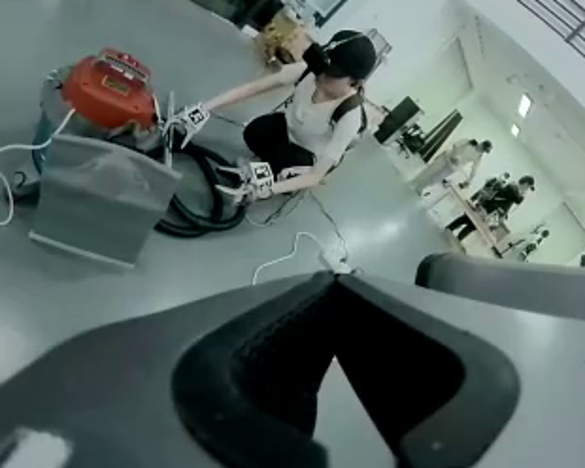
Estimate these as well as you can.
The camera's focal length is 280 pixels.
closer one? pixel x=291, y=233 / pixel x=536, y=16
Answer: pixel x=291, y=233
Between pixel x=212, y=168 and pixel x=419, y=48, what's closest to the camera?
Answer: pixel x=212, y=168
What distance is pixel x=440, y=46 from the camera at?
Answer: about 3.92m
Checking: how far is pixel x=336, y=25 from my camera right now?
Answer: about 2.81m
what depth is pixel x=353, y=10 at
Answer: about 2.64m
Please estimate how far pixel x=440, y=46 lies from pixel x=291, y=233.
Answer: about 4.88m
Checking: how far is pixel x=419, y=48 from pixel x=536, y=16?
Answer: about 1.97m
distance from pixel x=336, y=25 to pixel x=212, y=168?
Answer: about 2.85m
